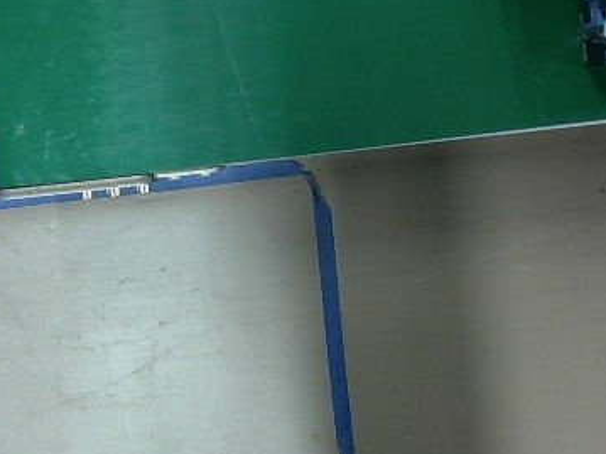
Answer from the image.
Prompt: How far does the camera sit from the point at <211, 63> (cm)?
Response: 37 centimeters

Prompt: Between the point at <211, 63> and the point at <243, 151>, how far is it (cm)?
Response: 4 centimeters

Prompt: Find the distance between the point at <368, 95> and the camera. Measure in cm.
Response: 38 centimeters

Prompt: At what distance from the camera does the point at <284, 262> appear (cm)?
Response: 46 centimeters

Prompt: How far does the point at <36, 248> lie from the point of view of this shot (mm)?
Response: 447 millimeters

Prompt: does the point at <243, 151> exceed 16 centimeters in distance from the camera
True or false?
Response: true

